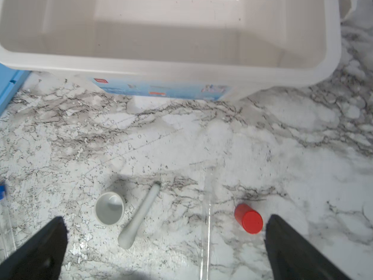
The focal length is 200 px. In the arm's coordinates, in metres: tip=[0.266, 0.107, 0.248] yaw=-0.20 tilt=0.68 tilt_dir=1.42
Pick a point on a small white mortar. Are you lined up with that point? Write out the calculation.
Small white mortar: pixel (109, 208)
Where the gripper would land if it went straight down: (165, 180)
Offset right in the image ≈ -0.090 m
Offset up in the image ≈ -0.040 m
Image right, in the arm's axes = (cos(yaw), sin(yaw)) = (cos(-0.20), sin(-0.20)) = (0.980, -0.199)
Image up, in the arm's axes = (-sin(yaw), cos(yaw)) = (0.199, 0.980)
Move = offset right × image right + offset up × image up = -0.090 × (0.980, -0.199) + (-0.040) × (0.199, 0.980) = (-0.096, -0.021) m
New position = tip + move = (0.266, 0.107) + (-0.096, -0.021) = (0.170, 0.086) m
Length of the move = √((-0.096)² + (-0.021)²) = 0.098 m
Lined up (within 0.02 m)? 0.098 ≥ 0.02, so no
